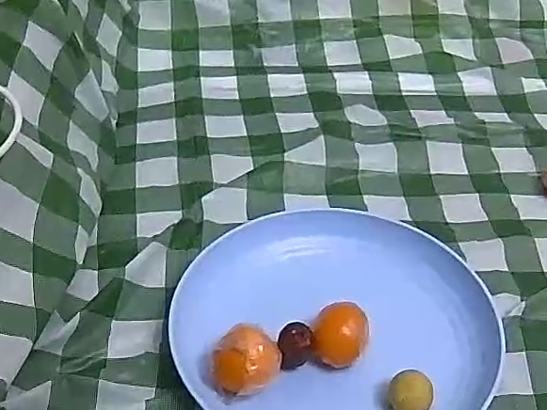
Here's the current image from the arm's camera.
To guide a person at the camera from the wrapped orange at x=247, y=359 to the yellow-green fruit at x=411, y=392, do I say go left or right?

right

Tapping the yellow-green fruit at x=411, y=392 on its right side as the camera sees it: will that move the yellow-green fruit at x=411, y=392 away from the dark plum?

no

